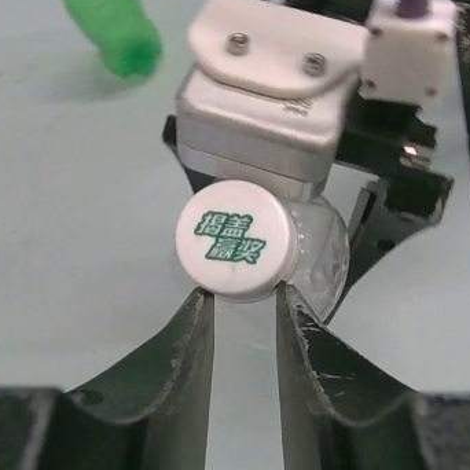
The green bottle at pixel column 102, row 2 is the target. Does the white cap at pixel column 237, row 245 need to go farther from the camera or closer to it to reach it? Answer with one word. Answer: farther
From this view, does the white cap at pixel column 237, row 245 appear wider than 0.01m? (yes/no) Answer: yes
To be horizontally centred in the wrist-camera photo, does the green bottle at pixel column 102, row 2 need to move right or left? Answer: right
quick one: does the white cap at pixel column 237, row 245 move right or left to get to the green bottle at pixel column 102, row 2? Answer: left
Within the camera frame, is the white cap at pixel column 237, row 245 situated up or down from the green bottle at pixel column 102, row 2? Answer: down
